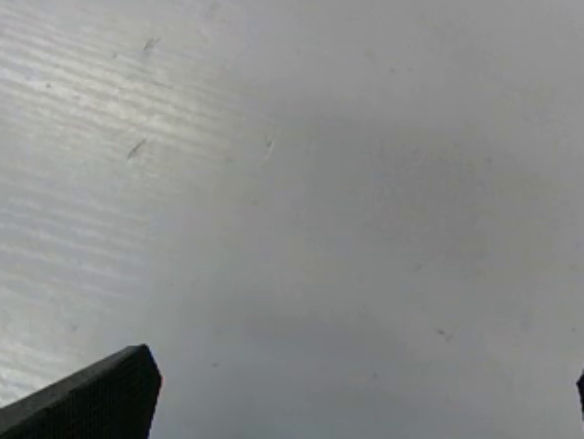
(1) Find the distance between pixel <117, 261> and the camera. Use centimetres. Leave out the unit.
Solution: 29.8
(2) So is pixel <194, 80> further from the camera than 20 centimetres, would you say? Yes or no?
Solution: yes
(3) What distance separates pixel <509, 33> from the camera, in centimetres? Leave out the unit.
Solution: 31.8
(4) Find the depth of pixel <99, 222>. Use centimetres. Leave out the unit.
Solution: 29.8
